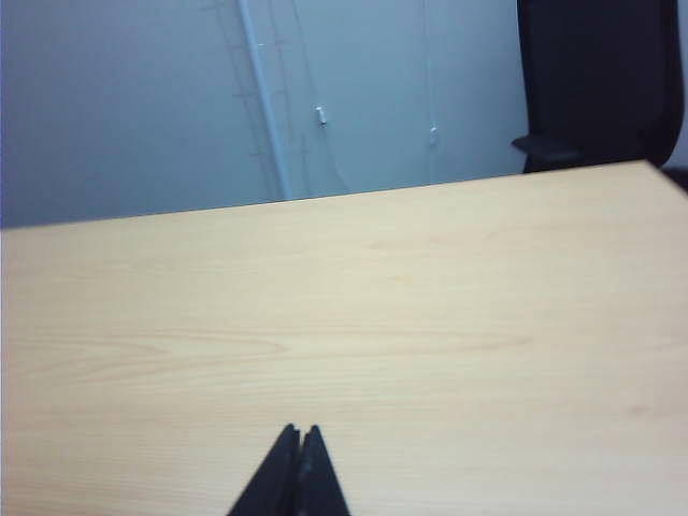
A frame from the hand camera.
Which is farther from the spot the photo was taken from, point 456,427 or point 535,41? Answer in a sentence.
Of point 456,427 and point 535,41, the one with the larger depth is point 535,41.

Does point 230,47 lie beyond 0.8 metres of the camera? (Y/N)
Y

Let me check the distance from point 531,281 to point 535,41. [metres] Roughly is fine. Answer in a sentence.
From point 531,281 to point 535,41 it is 1.1 metres.

